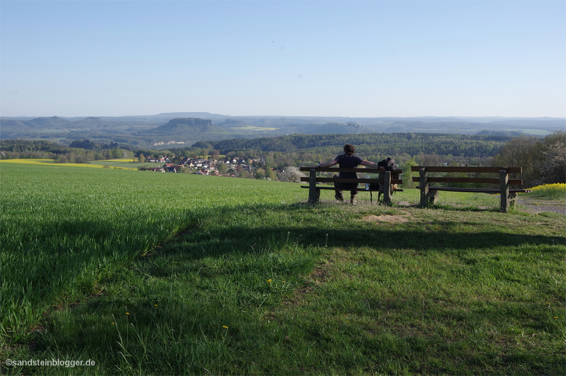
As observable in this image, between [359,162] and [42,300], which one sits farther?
[359,162]

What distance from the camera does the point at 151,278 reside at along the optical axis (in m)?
4.71

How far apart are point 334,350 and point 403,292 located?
159 centimetres

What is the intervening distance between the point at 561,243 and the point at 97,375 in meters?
7.22

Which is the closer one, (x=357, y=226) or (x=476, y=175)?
(x=357, y=226)

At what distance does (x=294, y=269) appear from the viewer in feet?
16.0

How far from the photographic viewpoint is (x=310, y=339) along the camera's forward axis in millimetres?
3307

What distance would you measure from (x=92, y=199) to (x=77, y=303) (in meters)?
11.2

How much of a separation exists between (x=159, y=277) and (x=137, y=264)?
730mm

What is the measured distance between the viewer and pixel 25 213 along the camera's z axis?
30.5ft

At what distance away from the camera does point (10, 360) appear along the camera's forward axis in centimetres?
293

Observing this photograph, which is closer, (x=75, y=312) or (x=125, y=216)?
(x=75, y=312)

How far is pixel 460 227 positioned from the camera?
7.06m

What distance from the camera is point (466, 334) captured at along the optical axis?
3301 mm

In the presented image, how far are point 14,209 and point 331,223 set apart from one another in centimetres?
927

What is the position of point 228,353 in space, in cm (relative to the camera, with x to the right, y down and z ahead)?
(-47, 144, 304)

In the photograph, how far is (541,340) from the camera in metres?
3.17

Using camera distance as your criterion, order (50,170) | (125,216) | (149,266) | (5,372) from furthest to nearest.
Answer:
1. (50,170)
2. (125,216)
3. (149,266)
4. (5,372)

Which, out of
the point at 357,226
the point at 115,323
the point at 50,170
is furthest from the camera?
the point at 50,170

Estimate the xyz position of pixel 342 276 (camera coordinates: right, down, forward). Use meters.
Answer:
(0.83, 1.23, 4.83)

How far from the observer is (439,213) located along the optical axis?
831 centimetres

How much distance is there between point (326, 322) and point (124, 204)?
34.1 feet

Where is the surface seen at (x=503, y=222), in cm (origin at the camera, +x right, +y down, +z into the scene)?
(478, 75, 757)
